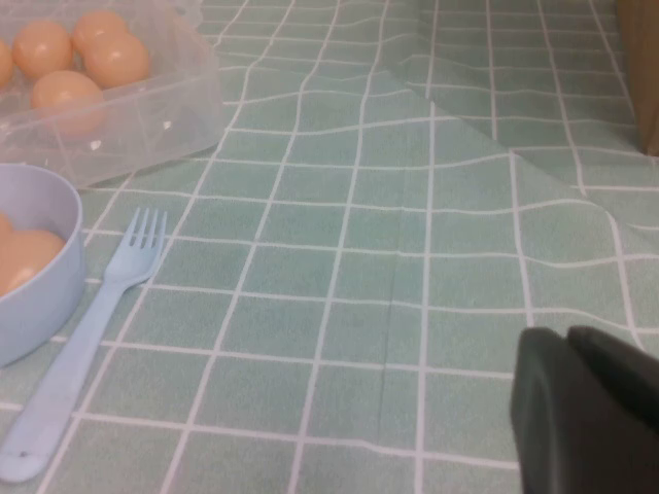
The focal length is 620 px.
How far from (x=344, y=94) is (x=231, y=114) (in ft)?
0.278

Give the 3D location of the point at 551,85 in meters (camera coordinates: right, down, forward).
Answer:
(0.172, -0.126, 0.470)

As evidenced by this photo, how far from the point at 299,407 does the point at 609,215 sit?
20.5cm

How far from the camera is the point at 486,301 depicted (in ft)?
0.995

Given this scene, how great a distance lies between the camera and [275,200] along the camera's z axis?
0.377 meters

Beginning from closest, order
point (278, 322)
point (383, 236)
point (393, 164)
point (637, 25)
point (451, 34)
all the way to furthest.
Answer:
point (278, 322) < point (383, 236) < point (393, 164) < point (637, 25) < point (451, 34)

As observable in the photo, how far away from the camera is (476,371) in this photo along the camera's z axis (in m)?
0.273

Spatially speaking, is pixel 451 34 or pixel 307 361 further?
pixel 451 34

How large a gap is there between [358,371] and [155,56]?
32.9cm

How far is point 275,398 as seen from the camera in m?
0.268

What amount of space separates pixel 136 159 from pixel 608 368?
0.341 meters

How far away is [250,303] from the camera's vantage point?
312 millimetres

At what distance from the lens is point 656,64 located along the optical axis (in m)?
0.404

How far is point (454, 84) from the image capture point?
0.476 metres

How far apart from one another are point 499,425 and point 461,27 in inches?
16.28

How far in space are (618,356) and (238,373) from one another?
20.6cm

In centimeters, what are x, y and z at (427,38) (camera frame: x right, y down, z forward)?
(9.3, -18.8, 54.4)

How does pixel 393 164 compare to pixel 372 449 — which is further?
pixel 393 164

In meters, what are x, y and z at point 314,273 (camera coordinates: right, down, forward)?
(-0.003, 0.010, 0.326)

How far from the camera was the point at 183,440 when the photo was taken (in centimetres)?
25.5

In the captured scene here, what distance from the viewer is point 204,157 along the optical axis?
0.415 meters

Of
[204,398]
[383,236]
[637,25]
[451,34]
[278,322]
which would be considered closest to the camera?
[204,398]

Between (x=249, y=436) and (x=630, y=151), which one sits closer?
(x=249, y=436)
